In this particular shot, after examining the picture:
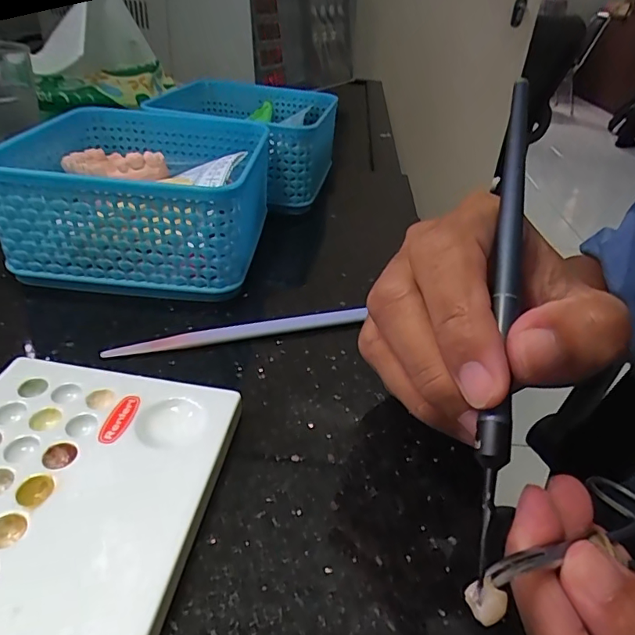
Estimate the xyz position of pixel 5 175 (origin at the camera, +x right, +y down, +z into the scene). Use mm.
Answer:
(-145, -66, 228)

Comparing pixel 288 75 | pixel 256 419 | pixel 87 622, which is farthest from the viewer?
pixel 288 75

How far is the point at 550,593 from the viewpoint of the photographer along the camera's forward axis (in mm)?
127

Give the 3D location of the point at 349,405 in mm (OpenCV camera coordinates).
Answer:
(14, 38, 210)

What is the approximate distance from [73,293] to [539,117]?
60.78 inches

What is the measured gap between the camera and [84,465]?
16.2 centimetres

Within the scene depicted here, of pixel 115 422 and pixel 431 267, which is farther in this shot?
pixel 115 422

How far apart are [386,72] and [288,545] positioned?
99.6 cm

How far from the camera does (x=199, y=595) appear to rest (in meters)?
0.142

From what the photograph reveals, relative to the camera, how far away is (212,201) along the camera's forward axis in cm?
22.9

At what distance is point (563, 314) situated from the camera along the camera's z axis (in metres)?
0.132

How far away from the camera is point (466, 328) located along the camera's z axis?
5.00 inches

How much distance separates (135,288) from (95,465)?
119 mm

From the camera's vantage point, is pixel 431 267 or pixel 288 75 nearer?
pixel 431 267

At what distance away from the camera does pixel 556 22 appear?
1342 mm

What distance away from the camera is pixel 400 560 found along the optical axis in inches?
6.11

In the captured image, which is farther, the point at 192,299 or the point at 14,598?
the point at 192,299

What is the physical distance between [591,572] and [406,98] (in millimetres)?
1089

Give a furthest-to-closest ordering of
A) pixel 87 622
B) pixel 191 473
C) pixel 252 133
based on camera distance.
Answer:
pixel 252 133, pixel 191 473, pixel 87 622

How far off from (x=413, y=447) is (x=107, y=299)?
0.178 metres

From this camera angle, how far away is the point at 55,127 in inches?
11.94

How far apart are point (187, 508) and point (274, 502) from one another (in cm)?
3.1

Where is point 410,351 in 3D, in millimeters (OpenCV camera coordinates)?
(27, 10, 141)
